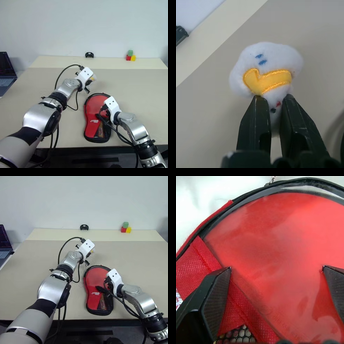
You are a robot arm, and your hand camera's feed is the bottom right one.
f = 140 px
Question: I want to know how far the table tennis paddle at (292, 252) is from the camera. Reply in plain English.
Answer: From the viewpoint of this photo, the table tennis paddle at (292, 252) is 0.111 metres away.

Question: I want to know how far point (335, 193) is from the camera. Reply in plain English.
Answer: From the viewpoint of this photo, point (335, 193) is 0.140 metres away.

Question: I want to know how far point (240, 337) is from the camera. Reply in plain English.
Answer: From the viewpoint of this photo, point (240, 337) is 0.082 metres away.

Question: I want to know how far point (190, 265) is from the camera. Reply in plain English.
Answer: From the viewpoint of this photo, point (190, 265) is 0.099 metres away.

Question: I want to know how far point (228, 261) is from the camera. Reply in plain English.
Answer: From the viewpoint of this photo, point (228, 261) is 0.108 metres away.

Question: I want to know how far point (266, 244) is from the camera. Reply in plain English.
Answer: From the viewpoint of this photo, point (266, 244) is 0.114 metres away.

